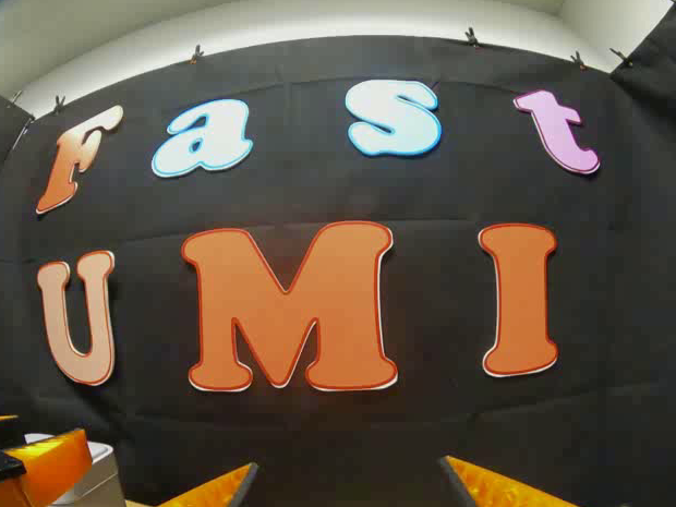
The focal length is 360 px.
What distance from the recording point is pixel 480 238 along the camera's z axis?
598mm

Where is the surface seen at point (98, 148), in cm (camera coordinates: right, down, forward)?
(-58.2, -32.4, 68.7)

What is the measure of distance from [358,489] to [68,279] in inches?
30.53

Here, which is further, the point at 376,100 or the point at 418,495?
the point at 376,100

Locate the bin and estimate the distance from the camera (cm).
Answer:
(105,491), 29.4 cm

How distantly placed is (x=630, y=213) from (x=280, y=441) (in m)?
0.96

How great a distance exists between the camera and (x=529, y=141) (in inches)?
26.23

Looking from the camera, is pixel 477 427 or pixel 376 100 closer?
pixel 477 427

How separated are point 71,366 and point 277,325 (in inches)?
18.95

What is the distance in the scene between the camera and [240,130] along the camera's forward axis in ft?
2.29

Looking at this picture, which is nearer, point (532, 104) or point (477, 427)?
point (477, 427)

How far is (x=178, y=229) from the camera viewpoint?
0.63m

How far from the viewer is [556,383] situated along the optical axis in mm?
540

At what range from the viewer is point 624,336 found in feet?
1.81

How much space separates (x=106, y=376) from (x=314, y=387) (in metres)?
0.44

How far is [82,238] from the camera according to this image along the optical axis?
0.62 metres

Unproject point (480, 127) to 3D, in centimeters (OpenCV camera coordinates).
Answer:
(30.3, -32.3, 67.5)

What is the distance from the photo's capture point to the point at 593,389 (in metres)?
0.53
